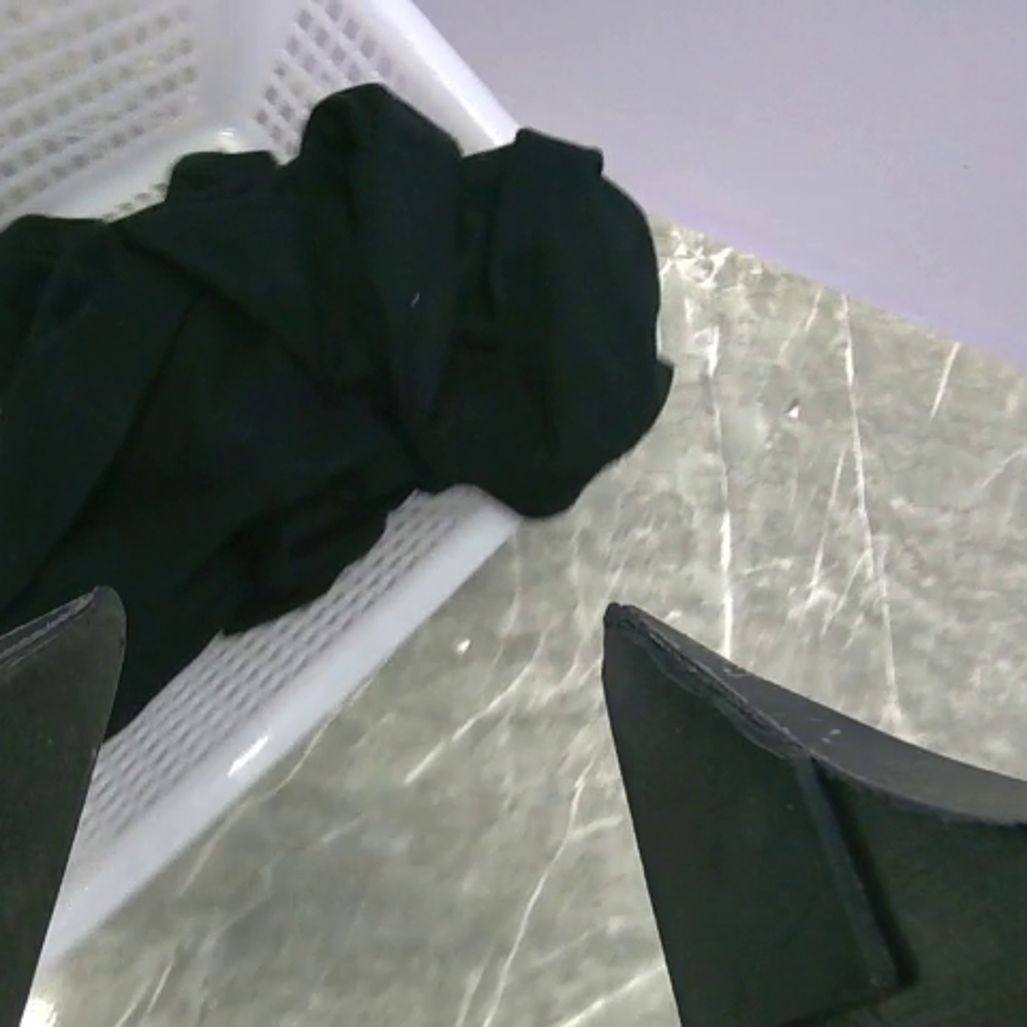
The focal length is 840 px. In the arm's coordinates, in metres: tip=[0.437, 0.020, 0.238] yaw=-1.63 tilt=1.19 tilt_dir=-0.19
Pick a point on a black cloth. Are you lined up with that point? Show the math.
Black cloth: pixel (232, 369)
Spot straight below the gripper: (244, 688)
Gap right in the image ≈ -0.014 m
Gap up in the image ≈ 0.107 m
Image right, in the arm's axes = (cos(yaw), sin(yaw)) = (cos(-1.63), sin(-1.63)) = (-0.059, -0.998)
Image up, in the arm's axes = (-sin(yaw), cos(yaw)) = (0.998, -0.059)
Move = gap right × image right + gap up × image up = -0.014 × (-0.059, -0.998) + 0.107 × (0.998, -0.059) = (0.108, 0.008) m
New position = tip + move = (0.437, 0.020) + (0.108, 0.008) = (0.545, 0.028) m
Length of the move = √(0.108² + 0.008²) = 0.108 m
Lined up (within 0.02 m)? 0.108 ≥ 0.02, so no
